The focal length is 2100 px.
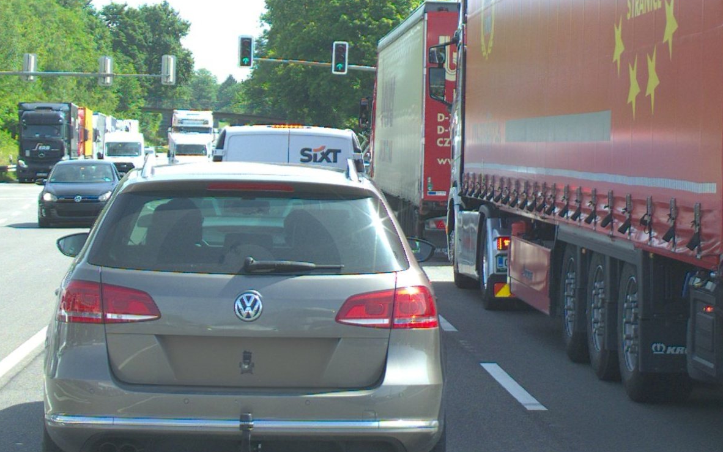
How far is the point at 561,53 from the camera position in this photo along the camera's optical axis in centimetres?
1687

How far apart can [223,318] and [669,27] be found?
4593mm

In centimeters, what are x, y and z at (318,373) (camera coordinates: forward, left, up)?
(847, 17, -59)

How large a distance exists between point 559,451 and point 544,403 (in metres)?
2.10

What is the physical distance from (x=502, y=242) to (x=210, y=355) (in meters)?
13.4

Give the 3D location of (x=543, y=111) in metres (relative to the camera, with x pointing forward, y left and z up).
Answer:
(18.15, -1.57, 0.98)

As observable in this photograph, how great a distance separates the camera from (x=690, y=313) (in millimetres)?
12558

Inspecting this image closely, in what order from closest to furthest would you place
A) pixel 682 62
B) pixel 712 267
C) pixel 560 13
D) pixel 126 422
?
1. pixel 126 422
2. pixel 712 267
3. pixel 682 62
4. pixel 560 13

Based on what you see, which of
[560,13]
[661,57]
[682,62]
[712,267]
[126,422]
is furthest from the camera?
[560,13]

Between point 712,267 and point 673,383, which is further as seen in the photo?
point 673,383

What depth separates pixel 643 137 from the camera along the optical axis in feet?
42.6

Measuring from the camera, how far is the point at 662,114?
40.6 ft

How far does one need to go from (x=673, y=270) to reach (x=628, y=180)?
1.10 meters

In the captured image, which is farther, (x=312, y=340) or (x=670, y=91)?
(x=670, y=91)

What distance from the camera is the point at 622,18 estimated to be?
13827mm

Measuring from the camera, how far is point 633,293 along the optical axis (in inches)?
544

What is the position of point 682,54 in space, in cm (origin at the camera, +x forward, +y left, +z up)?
(1169, -179, 95)

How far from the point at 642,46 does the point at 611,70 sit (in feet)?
3.87

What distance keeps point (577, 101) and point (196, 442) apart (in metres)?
8.23

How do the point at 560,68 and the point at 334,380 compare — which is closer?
the point at 334,380

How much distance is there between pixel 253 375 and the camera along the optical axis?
8.37 metres

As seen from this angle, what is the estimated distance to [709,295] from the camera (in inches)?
454

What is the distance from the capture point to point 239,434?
829 centimetres
